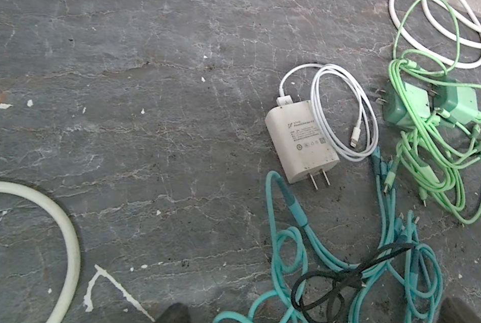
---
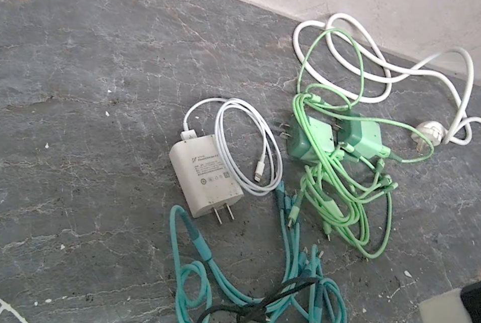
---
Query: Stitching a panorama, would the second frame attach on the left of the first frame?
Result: No.
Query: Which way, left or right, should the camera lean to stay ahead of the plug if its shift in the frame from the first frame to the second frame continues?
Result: Left.
